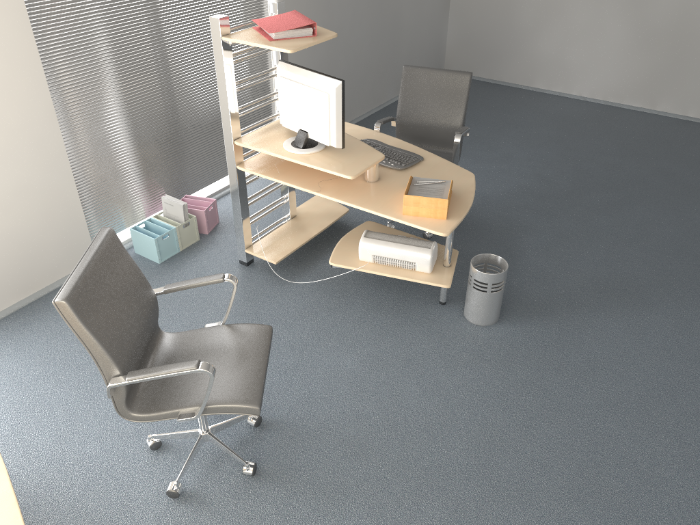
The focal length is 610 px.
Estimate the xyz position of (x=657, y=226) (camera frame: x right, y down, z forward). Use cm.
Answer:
(227, -26, 446)

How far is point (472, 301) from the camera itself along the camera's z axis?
3.47 metres

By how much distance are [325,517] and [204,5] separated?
3427mm

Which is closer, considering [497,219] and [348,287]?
[348,287]

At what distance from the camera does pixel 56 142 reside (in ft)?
11.6

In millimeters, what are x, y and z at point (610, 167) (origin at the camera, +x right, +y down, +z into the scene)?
(2276, -834, 5304)

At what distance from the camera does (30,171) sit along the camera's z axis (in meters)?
3.46

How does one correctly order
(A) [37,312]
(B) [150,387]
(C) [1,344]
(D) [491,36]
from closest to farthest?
(B) [150,387] < (C) [1,344] < (A) [37,312] < (D) [491,36]

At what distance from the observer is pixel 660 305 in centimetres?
369

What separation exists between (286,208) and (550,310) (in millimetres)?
1872

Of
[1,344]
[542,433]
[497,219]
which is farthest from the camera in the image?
[497,219]

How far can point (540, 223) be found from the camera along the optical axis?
4501 millimetres

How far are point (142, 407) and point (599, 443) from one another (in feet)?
6.70

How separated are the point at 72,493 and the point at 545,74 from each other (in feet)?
20.6

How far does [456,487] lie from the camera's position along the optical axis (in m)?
2.63

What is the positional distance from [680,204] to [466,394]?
9.30 ft

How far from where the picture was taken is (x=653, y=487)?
263 cm

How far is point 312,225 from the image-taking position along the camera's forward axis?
13.8 ft

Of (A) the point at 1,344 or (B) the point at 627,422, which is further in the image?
(A) the point at 1,344

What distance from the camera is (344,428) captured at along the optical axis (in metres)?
2.89

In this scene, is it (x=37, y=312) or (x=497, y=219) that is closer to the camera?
(x=37, y=312)

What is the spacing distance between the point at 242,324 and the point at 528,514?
4.77ft

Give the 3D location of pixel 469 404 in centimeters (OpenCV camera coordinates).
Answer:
(60, 71, 303)
